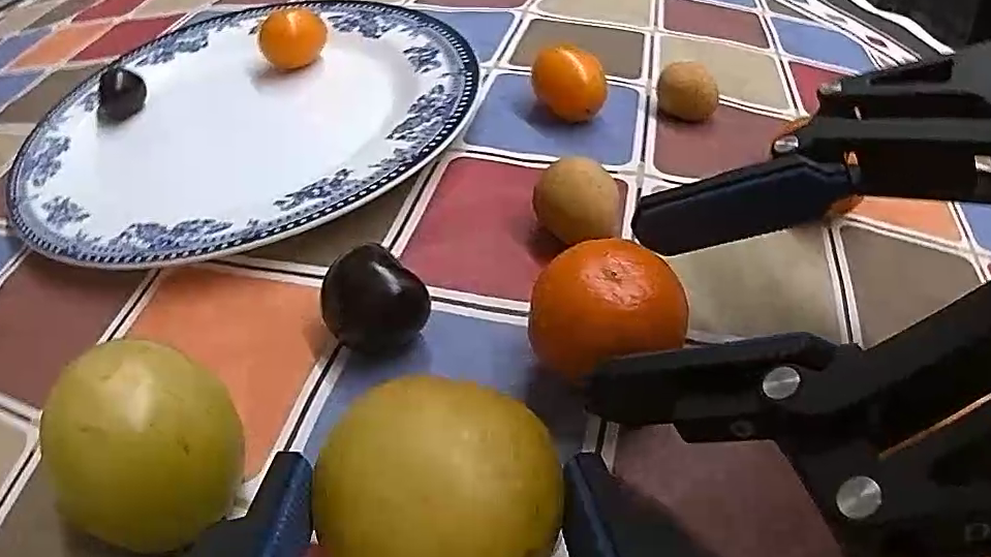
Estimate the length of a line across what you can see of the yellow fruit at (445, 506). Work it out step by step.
Real span ~ 4.5 cm
Edges: (322, 448), (547, 554)
Apparent span = sqrt((547 - 322)**2 + (554 - 448)**2) = 249 px
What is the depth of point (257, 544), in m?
0.09
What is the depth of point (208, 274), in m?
0.20
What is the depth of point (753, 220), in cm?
14.5
